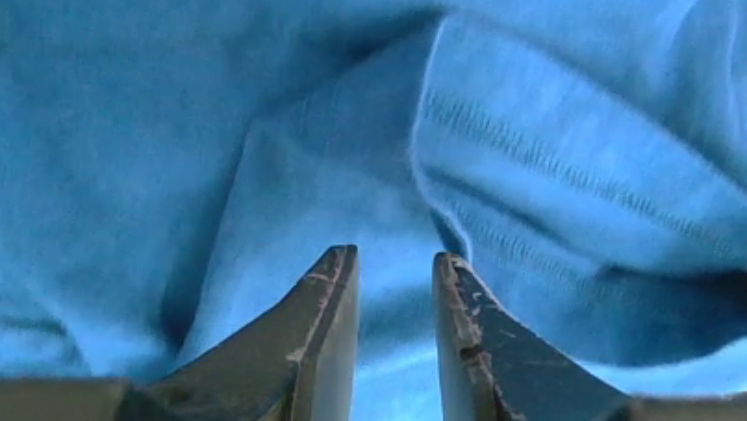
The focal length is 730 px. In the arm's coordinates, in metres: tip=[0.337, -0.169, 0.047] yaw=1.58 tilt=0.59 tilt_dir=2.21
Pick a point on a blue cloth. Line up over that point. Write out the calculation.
Blue cloth: pixel (214, 2)
Spot straight below the gripper: (369, 238)
Gap right in the image ≈ -0.026 m
Gap up in the image ≈ 0.054 m
Image right, in the arm's axes = (cos(yaw), sin(yaw)) = (cos(1.58), sin(1.58)) = (-0.009, 1.000)
Image up, in the arm's axes = (-sin(yaw), cos(yaw)) = (-1.000, -0.009)
Move = gap right * image right + gap up * image up = -0.026 * (-0.009, 1.000) + 0.054 * (-1.000, -0.009) = (-0.054, -0.026) m
Target = tip + move = (0.337, -0.169) + (-0.054, -0.026) = (0.283, -0.195) m
Length of the move = sqrt((-0.054)^2 + (-0.026)^2) = 0.060 m
Lined up to begin with (within 0.02 m)? 0.060 >= 0.02, so no
